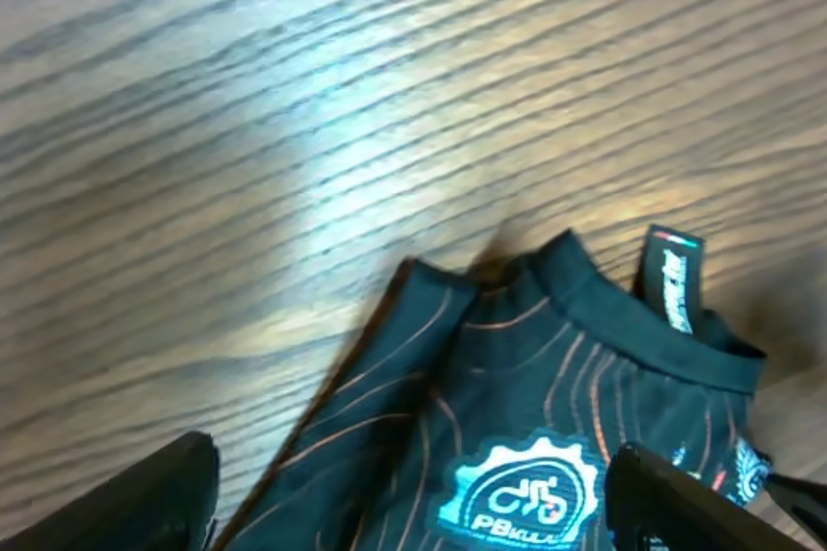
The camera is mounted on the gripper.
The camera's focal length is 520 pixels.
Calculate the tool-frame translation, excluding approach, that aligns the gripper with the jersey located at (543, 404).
The alignment correction needed for the jersey located at (543, 404) in the gripper frame is 4.2 centimetres right and 4.0 centimetres down.

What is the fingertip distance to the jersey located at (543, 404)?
The jersey located at (543, 404) lies roughly 8.7 centimetres from the fingertips.

